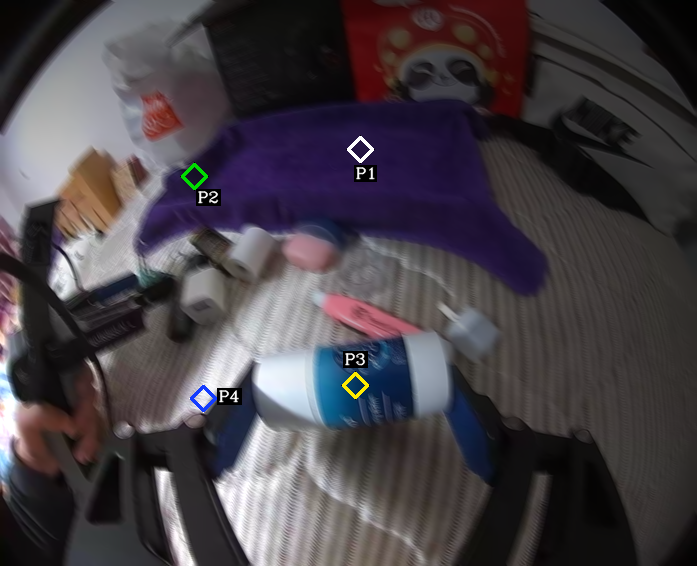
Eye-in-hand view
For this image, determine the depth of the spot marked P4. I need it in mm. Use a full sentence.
From where the picture was taken, the spot marked P4 is about 143 millimeters away.
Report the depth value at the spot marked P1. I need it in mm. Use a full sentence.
The estimated depth of the spot marked P1 from the camera is 258 millimeters.
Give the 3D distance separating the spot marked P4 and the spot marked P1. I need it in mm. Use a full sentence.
Measured in 3D, the distance from the spot marked P4 to the spot marked P1 is 271 millimeters.
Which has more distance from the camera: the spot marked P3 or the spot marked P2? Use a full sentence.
In terms of distance to the camera, between the spot marked P2 and the spot marked P3 the larger belongs to the spot marked P2.
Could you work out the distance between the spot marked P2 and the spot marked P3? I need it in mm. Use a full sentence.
The segment joining the spot marked P2 and the spot marked P3 has a length of 322 millimeters.
